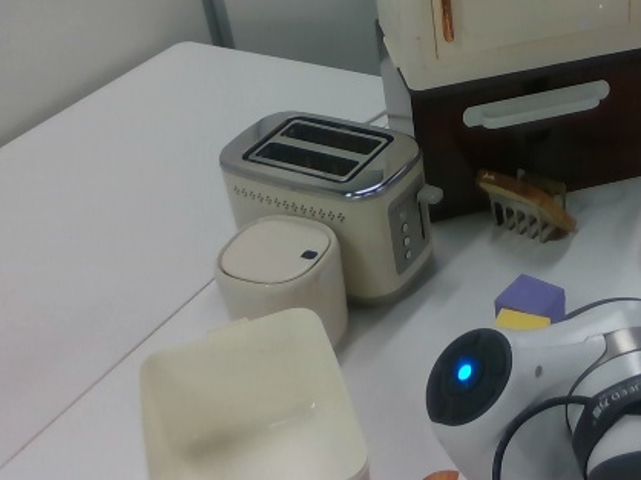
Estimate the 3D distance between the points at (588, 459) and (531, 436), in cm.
3.8
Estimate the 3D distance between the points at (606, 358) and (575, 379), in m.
0.024
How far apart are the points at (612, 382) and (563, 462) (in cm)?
7.4
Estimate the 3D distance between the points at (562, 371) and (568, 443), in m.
0.057
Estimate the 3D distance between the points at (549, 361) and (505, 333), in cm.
3.4
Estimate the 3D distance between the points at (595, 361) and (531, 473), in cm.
8.3
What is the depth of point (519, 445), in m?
0.582
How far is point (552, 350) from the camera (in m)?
0.592
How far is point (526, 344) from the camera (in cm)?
59.4
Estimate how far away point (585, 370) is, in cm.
59.1
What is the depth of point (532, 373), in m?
0.582
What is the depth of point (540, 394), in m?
0.586
